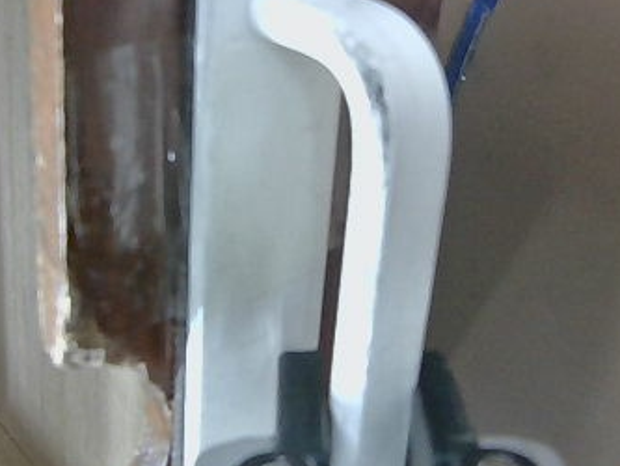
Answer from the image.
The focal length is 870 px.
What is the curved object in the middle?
A white handle
Depth estimate for the spot at pixel [32, 373], please. (Unit: inches) Number only.
15.9
what's the gap in depth from the bar at [390, 224] to the spot at pixel [26, 450]
(Unit: inches) Number only.
12.2
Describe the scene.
A close-up shows a curved white handle running down the middle, on a pale vertical plate. To the left is a dark brown, glossy strip with a rough, chipped-looking edge, and to the right is a plain grayish-brown surface. Dark gripper parts show at the bottom, and there is a bit of blue at the top right.
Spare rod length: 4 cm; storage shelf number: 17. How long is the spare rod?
4 cm
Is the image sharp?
No, it is rather soft and blurry, with washed-out highlights.
Guess how far the spot at pixel [295, 252] is from the lens. (Unit: inches) Number only.
6.0
